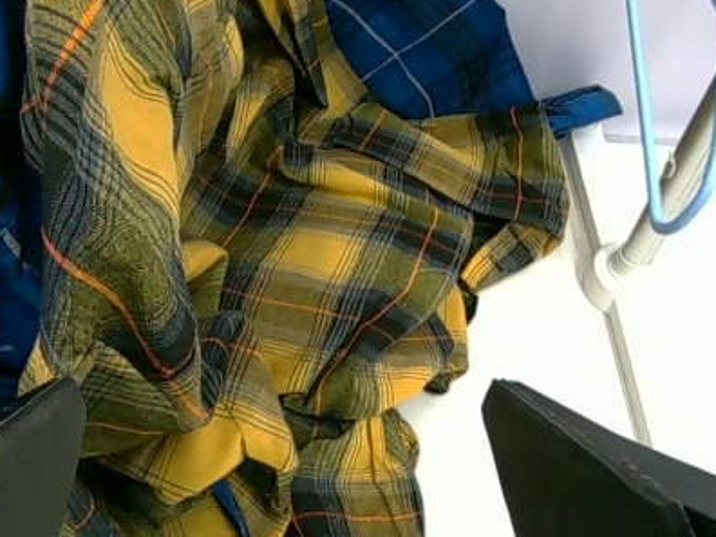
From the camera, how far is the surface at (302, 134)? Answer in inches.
Around 22.9in.
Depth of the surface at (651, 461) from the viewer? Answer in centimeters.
10.1cm, roughly.
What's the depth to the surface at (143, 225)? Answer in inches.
Roughly 7.2in.
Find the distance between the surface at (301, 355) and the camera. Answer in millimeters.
Approximately 428mm.
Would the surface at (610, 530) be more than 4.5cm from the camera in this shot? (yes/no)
yes
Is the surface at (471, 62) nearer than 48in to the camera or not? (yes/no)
yes
